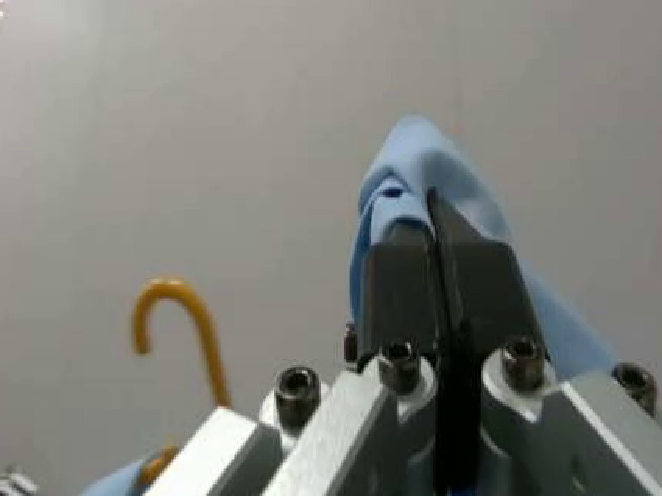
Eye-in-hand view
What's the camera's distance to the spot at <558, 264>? 622mm
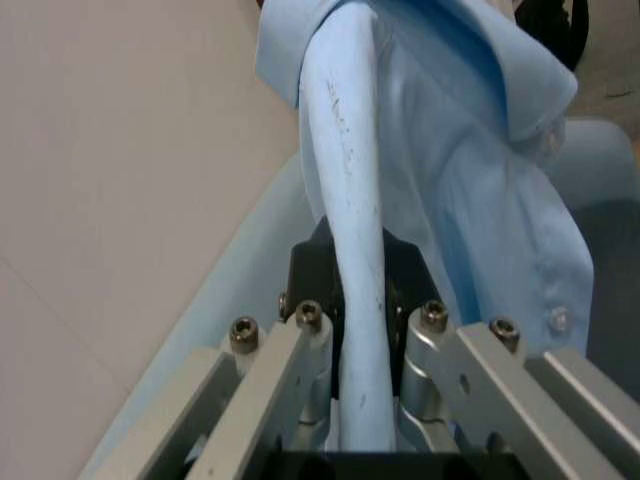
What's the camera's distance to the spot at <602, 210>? 636mm
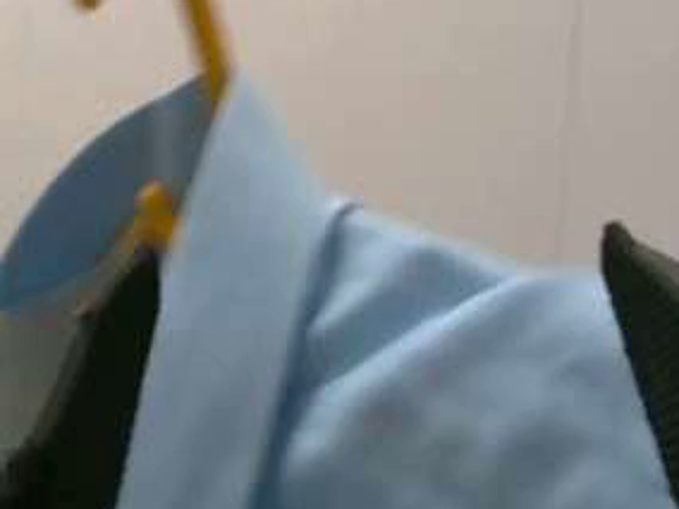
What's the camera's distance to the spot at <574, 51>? 710mm
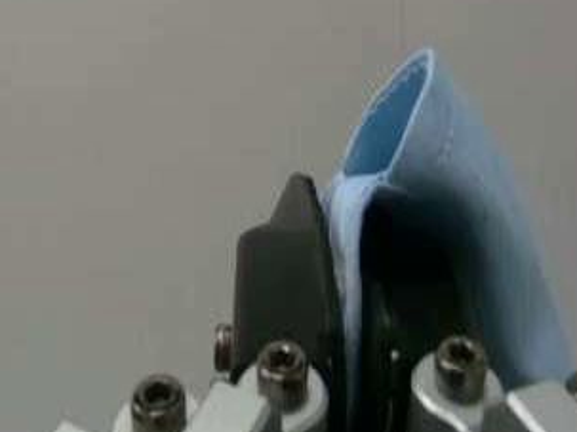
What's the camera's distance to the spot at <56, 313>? 630mm
